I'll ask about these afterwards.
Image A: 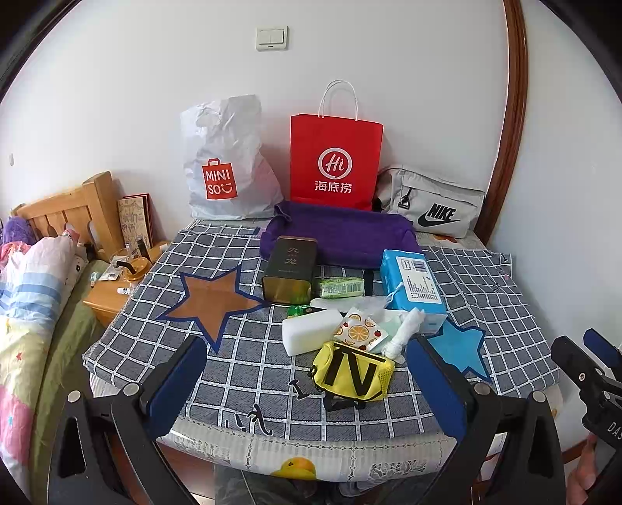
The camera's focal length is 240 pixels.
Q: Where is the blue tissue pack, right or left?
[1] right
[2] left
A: 1
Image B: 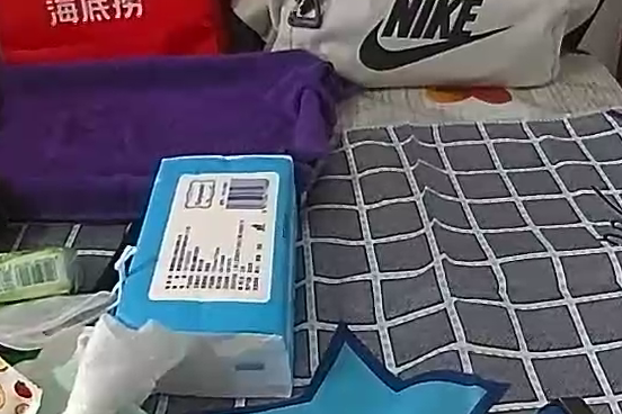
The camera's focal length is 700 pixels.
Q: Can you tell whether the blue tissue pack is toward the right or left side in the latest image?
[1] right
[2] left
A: 2
